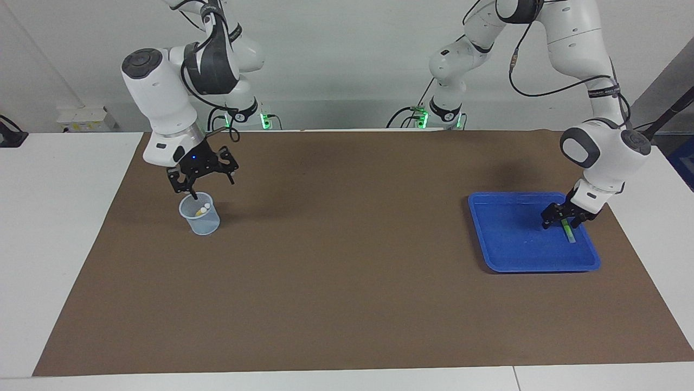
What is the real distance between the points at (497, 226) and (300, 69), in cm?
126.6
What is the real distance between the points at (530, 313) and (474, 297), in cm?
14.2
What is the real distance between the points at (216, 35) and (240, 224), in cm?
53.9
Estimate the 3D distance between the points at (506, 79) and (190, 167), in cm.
178.8
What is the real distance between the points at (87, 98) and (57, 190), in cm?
103.1
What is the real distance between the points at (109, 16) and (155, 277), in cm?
128.2
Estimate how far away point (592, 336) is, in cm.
83.7
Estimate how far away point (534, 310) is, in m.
0.866
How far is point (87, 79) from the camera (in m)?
1.720
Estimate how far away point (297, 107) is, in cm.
194.2
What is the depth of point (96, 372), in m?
0.769
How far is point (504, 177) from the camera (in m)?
1.120
